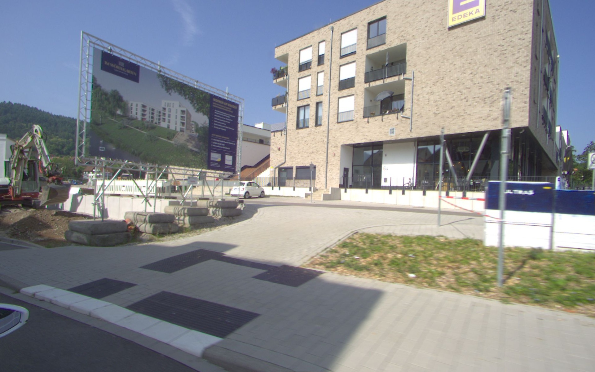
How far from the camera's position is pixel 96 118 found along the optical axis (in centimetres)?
883

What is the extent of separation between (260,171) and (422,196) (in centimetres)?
2577

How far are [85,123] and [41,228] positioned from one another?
706 centimetres

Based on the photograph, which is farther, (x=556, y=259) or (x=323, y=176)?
(x=323, y=176)

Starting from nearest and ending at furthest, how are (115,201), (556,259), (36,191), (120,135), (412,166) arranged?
(556,259) < (120,135) < (115,201) < (36,191) < (412,166)

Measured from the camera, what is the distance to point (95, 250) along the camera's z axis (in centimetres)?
734

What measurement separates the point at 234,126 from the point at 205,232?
5236 millimetres

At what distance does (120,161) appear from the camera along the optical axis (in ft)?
30.8

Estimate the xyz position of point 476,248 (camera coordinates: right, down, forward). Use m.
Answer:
(3.74, 1.14, 6.36)

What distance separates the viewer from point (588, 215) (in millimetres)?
5899

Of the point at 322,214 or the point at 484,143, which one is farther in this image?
the point at 484,143

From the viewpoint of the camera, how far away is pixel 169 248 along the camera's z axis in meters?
7.29

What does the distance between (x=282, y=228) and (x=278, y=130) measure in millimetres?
28037

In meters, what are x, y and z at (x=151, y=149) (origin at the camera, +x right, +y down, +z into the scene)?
(-4.95, -1.38, 10.32)

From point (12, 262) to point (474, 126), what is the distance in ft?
81.9

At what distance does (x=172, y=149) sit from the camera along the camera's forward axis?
36.1 ft

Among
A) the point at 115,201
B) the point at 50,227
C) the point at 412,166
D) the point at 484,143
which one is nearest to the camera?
the point at 50,227

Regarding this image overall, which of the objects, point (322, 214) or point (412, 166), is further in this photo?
point (412, 166)

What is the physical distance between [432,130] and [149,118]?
2082cm

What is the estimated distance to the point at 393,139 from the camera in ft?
85.6

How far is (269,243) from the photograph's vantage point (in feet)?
24.1

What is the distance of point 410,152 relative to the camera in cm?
2709

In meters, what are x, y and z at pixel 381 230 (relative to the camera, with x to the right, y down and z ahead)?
(2.32, 1.02, 8.44)
